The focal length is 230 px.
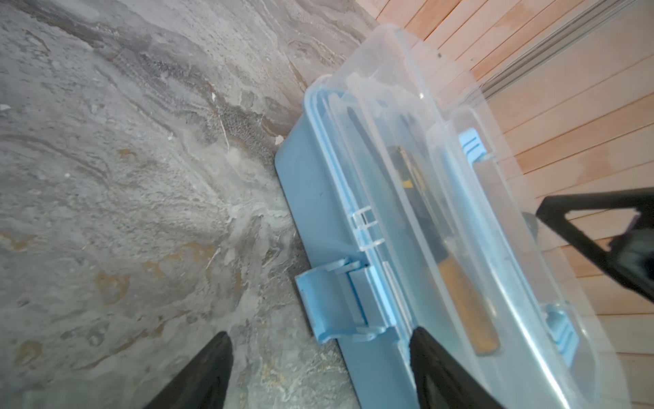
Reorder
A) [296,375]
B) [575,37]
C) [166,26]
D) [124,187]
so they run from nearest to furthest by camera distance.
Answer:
1. [124,187]
2. [296,375]
3. [166,26]
4. [575,37]

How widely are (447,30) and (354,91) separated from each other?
0.612m

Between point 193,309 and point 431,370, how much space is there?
0.423 ft

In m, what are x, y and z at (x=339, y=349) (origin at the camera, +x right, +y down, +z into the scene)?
(0.015, 0.104, 0.184)

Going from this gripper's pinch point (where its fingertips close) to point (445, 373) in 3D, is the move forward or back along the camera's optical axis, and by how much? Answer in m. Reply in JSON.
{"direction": "back", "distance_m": 0.026}

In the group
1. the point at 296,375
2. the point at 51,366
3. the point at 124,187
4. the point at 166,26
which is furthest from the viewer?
the point at 166,26

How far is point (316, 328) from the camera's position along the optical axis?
0.550 feet

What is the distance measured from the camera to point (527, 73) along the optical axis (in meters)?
0.636

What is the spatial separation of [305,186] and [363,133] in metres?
0.059

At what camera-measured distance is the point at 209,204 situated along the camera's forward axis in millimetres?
163

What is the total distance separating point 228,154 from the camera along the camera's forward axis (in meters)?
0.184

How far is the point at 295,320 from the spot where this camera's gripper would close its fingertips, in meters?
0.083

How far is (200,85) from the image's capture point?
19.0cm

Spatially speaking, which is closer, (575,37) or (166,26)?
(166,26)

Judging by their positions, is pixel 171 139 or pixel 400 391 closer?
pixel 400 391

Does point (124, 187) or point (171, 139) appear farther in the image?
point (171, 139)

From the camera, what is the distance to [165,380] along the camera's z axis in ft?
0.395

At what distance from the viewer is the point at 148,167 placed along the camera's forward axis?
0.148 m

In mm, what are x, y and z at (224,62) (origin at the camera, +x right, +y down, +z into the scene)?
(-89, -128, 212)

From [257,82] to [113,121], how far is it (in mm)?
126

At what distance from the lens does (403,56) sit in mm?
112

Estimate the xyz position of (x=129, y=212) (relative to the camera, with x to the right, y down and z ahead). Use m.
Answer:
(-0.113, 0.001, 0.135)

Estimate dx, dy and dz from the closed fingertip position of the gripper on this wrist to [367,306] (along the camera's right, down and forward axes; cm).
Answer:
(2.8, 0.2, 4.0)

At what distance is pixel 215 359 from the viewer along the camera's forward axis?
3.09 inches

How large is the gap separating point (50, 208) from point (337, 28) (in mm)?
403

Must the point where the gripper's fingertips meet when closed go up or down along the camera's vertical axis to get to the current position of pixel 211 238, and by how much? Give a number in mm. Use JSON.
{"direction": "up", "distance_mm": 33}

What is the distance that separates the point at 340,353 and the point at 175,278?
5.16 inches
